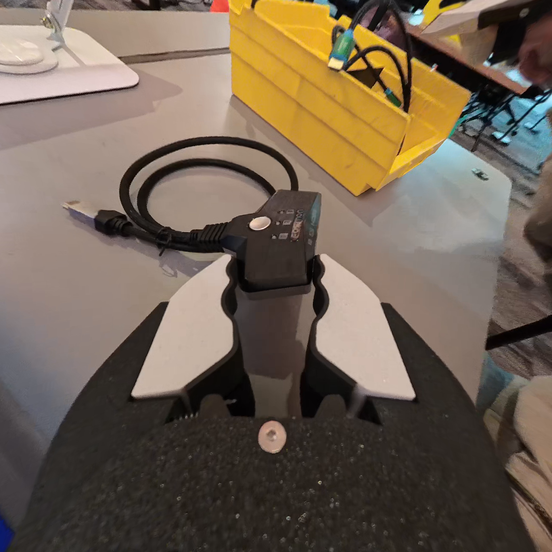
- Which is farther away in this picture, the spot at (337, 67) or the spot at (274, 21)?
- The spot at (274, 21)
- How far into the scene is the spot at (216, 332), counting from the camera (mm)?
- 78 mm
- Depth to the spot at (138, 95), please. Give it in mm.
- 305 mm
